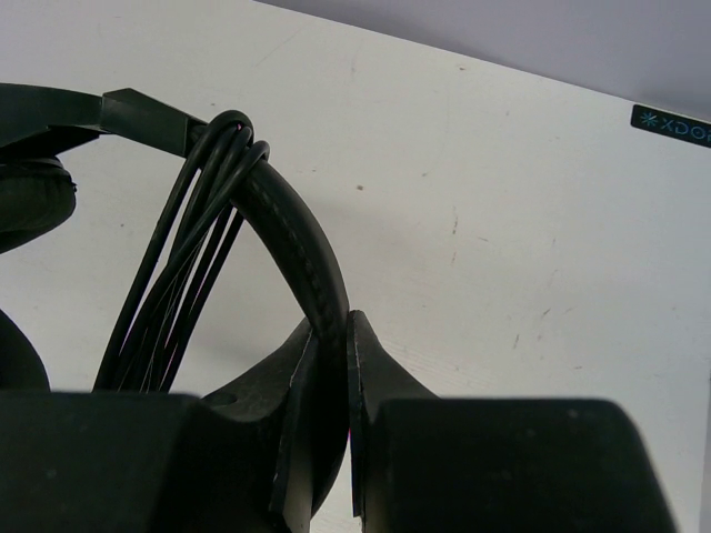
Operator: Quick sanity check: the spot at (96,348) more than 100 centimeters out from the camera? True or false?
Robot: False.
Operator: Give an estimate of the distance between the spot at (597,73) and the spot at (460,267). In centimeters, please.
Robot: 29.3 centimeters.
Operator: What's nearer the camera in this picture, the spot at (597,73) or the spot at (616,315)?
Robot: The spot at (616,315).
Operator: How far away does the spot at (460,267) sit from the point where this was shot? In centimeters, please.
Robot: 45.4 centimeters.
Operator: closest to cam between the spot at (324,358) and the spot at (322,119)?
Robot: The spot at (324,358).
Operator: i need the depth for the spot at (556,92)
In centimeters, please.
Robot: 51.9 centimeters.
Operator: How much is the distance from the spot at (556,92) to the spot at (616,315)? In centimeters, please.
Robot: 27.5 centimeters.
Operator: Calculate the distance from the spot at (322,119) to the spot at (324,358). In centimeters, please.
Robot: 44.7 centimeters.
